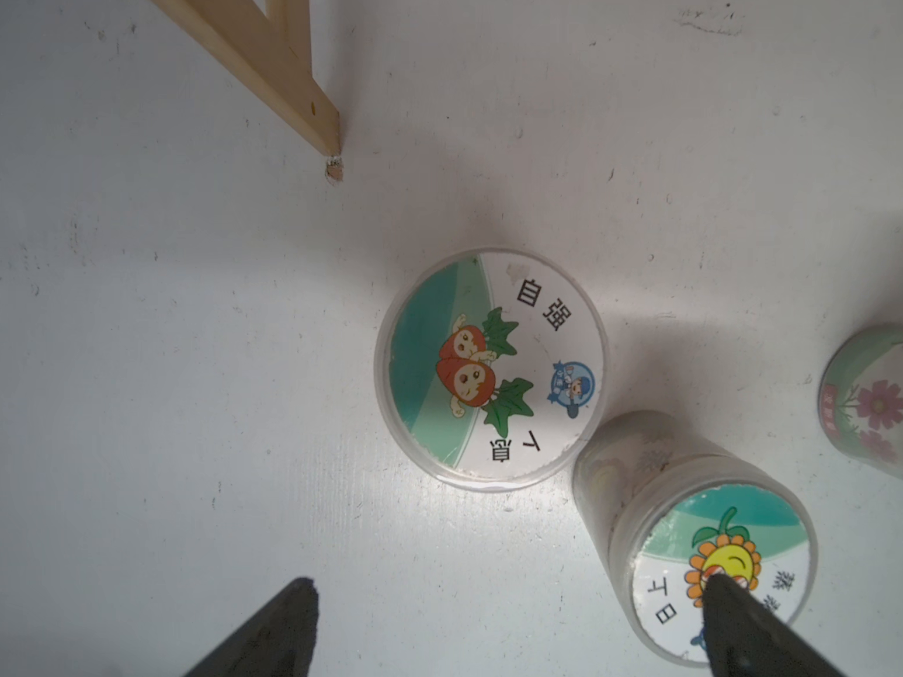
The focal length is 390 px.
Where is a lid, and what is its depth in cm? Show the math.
Location: (489, 355)
Opposite edges: (481, 490), (499, 250)
Apparent size = √((499 − 481)² + (490 − 250)²) = 241 px
True size ≈ 7.9 cm
Distance = focal length × true size / apparent size = 390 × 7.9 / 241 = 12.8 cm
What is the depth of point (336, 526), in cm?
23.3
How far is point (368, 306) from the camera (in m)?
0.212
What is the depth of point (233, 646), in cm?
7.0
